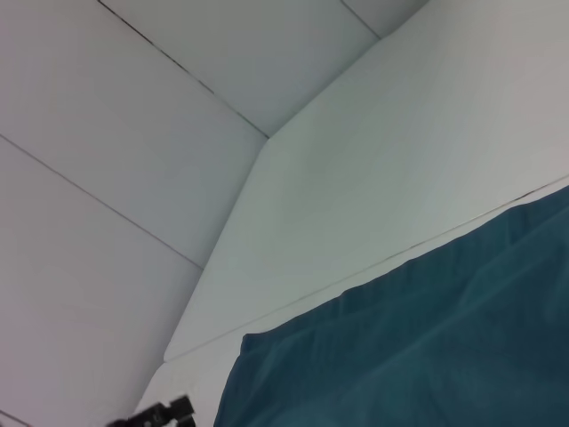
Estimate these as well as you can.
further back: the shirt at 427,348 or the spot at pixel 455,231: the spot at pixel 455,231
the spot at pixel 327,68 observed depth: 44.9 inches
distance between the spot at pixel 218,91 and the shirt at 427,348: 38.3 inches
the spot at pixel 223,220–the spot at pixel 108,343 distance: 14.1 inches
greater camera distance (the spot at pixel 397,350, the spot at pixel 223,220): the spot at pixel 223,220
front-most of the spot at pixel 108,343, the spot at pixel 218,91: the spot at pixel 108,343
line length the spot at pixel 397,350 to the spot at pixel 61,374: 26.4 inches
